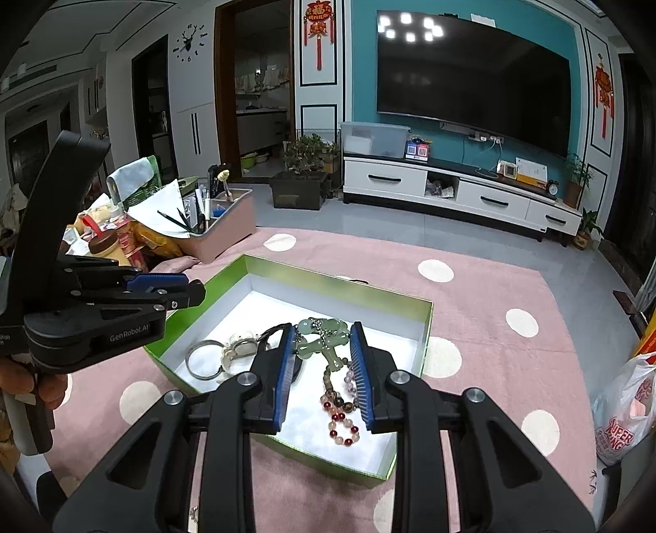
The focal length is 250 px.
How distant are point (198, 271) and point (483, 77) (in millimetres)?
2133

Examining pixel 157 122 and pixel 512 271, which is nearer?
pixel 512 271

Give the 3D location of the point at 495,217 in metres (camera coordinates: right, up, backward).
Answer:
(1.251, 0.355, -1.519)

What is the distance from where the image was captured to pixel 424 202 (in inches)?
65.64

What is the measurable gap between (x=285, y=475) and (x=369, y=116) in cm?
211.3

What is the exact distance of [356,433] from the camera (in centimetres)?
21.0

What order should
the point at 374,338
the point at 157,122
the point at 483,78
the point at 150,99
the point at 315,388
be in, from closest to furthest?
the point at 315,388 → the point at 374,338 → the point at 483,78 → the point at 150,99 → the point at 157,122

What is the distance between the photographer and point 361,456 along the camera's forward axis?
7.53 inches

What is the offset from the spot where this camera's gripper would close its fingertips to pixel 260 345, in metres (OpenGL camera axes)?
(-0.072, -0.051, -0.136)

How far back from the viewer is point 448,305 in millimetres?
368

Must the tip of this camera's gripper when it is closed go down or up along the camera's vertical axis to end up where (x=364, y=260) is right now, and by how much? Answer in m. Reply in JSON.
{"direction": "up", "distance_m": 0.046}

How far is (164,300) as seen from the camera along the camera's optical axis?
0.131 m

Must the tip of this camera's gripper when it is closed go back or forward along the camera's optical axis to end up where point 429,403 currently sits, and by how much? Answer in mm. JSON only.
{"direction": "back", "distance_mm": 70}

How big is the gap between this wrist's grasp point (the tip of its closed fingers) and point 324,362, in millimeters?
181

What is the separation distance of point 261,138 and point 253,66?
5.003 feet

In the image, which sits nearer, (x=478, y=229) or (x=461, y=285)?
(x=461, y=285)

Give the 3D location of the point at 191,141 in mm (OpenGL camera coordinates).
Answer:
(-1522, 1424, -2346)

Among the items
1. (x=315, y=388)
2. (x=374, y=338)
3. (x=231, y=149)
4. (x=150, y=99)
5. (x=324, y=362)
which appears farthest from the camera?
(x=150, y=99)

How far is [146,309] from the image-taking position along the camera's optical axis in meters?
0.110

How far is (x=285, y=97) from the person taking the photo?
3.260 m

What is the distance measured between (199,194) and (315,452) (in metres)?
0.491

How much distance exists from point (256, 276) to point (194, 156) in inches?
110.68

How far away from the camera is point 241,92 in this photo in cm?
304.6

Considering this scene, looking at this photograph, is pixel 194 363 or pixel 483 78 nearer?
pixel 194 363

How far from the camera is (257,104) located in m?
3.391

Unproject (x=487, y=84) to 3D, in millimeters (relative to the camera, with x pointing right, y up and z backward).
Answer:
(1210, 1348, -1202)

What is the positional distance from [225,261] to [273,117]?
3.511 metres
